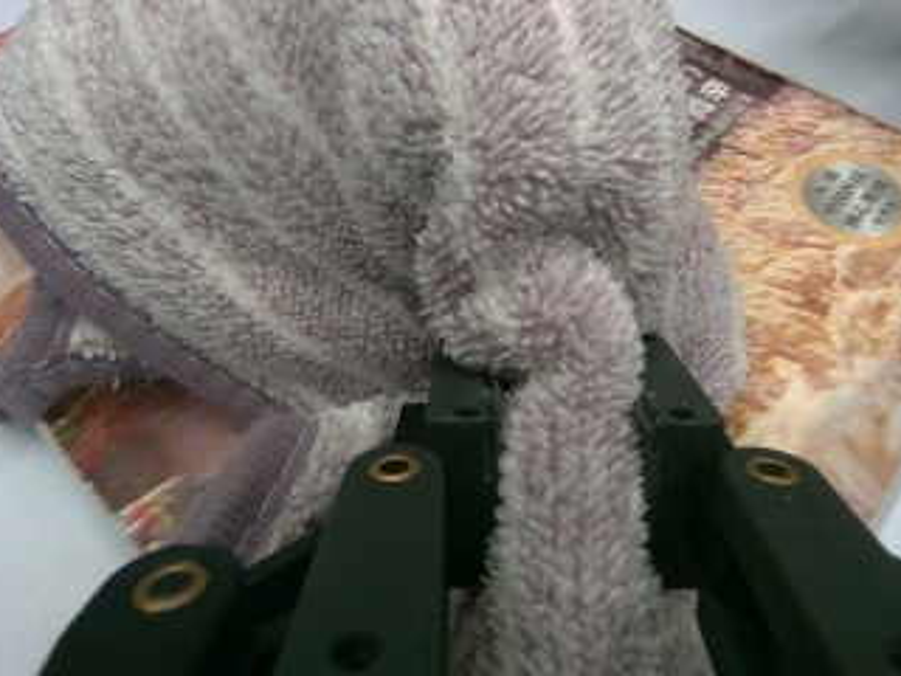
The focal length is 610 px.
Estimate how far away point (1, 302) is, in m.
0.14
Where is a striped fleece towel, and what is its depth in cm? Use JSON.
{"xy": [311, 190], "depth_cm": 8.5}
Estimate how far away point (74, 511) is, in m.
0.12
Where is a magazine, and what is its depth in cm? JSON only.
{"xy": [874, 238], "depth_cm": 14.2}
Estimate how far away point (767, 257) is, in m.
0.14
